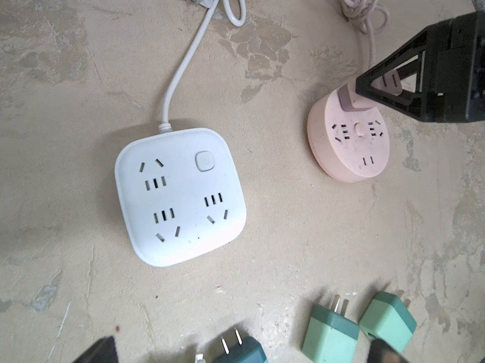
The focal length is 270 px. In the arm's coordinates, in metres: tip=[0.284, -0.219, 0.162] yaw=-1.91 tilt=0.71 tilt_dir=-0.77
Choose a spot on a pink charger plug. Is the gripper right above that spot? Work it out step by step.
Pink charger plug: pixel (351, 100)
Spot straight below the gripper: (180, 261)
Error right in the image ≈ 0.167 m
Error up in the image ≈ 0.149 m
Image right, in the arm's axes = (cos(yaw), sin(yaw)) = (cos(-1.91), sin(-1.91)) = (-0.333, -0.943)
Image up, in the arm's axes = (-sin(yaw), cos(yaw)) = (0.943, -0.333)
Move = error right * image right + error up * image up = 0.167 * (-0.333, -0.943) + 0.149 * (0.943, -0.333) = (0.085, -0.207) m
Goal = tip + move = (0.284, -0.219) + (0.085, -0.207) = (0.369, -0.426) m
Length of the move = sqrt(0.085^2 + (-0.207)^2) = 0.224 m
Lined up (within 0.02 m)? 0.224 >= 0.02, so no
